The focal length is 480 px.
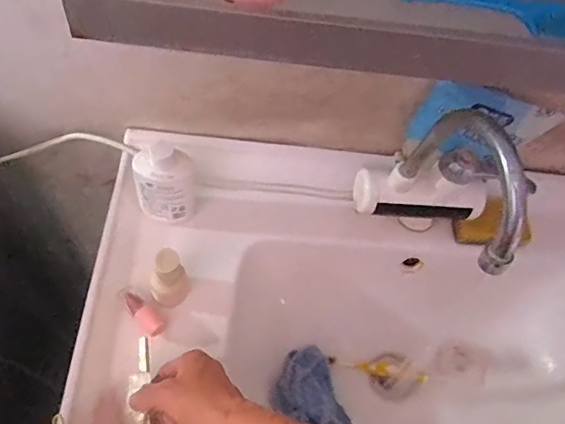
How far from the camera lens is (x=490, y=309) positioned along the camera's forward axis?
70.1 centimetres

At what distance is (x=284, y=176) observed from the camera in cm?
66.0

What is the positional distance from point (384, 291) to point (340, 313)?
0.070 meters

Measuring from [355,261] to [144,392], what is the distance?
34.3cm

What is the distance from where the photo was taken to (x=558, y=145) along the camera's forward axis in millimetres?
693

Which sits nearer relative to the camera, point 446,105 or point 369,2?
point 369,2

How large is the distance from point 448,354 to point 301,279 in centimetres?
24.0

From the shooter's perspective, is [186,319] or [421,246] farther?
[421,246]

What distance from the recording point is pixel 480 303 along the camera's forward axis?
0.698 m

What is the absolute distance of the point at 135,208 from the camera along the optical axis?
0.603m

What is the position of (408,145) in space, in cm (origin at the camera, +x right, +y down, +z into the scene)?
(15.8, -8.5, 62.3)

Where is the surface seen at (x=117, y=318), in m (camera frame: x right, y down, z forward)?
(-0.182, 0.116, 0.523)

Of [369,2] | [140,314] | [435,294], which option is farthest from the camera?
[435,294]

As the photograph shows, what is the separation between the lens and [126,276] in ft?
1.789

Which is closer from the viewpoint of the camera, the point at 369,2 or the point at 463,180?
the point at 369,2

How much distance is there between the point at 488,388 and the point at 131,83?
0.625 meters

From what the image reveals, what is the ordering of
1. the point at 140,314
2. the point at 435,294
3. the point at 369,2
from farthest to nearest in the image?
1. the point at 435,294
2. the point at 140,314
3. the point at 369,2

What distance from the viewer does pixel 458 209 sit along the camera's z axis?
61.0 centimetres

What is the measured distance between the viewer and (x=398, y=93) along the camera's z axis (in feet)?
1.875

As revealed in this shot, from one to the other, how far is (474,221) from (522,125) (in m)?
0.139

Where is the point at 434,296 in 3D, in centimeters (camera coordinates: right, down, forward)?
(21.1, 11.8, 70.3)

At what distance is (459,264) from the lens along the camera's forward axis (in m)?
0.677

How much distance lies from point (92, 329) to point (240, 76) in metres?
0.325
